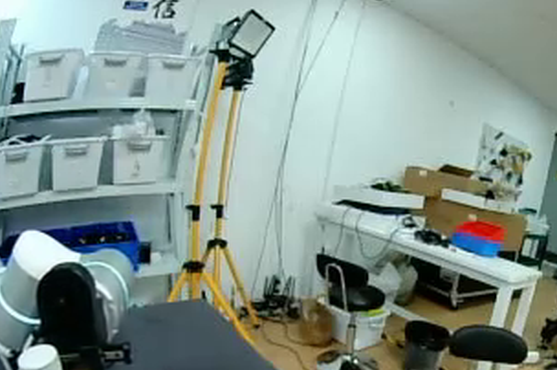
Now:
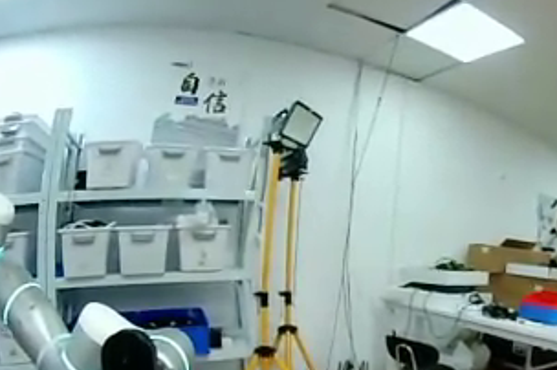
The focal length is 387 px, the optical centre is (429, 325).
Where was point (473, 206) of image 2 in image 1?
[416, 128]
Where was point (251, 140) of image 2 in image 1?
[198, 47]
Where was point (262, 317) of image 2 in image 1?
[193, 231]
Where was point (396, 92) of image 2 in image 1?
[355, 8]
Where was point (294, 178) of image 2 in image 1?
[236, 88]
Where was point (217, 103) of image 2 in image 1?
[166, 8]
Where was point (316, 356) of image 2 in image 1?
[243, 270]
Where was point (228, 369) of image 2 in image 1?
[155, 284]
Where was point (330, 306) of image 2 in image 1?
[261, 220]
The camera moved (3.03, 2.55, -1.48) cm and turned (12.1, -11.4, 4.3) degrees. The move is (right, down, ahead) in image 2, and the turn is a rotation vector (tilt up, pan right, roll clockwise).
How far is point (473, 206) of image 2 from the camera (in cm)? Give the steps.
Same point in image 1: (416, 128)
Lens distortion: too large to triangulate
Depth by eye ≈ 345.4 cm
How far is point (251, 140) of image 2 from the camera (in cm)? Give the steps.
Same point in image 1: (198, 47)
Lens distortion: too large to triangulate
Depth by eye ≈ 208.4 cm
